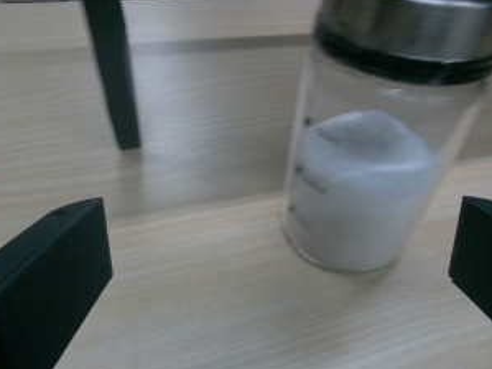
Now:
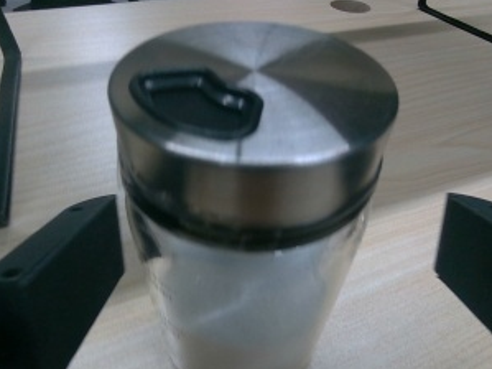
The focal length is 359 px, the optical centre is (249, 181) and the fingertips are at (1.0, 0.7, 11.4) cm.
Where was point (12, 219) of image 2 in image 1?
[143, 143]
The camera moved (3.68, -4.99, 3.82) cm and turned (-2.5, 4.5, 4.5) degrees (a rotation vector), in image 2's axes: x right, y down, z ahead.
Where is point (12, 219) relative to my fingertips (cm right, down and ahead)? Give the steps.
Match in image 1: (143, 143)
Lens distortion: small
Corrected for the turn = (143, 143) rotated by (2.5, -4.5, -4.5) degrees = (108, 136)
Shift in x = 108 - 12 = 96 px
Pixels from centre = 108 - 249 = -141 px
Depth = (focal length × move right - pixels from centre × move ahead) / shift = (359 × 3.68 - (-141) × 3.82) / 96 = (1321.12 - (-538.62)) / 96 = 1859.74 / 96 = 19.4 cm
Right of the camera ≈ -13.0 cm
Down from the camera ≈ 2.1 cm
From the fingertips = (right, down, depth) - fingertips = (-13.0, 2.1, 19.4) - (1.0, 0.7, 11.4) = (-14.0, 1.4, 8.0) cm
Between the fingers? no
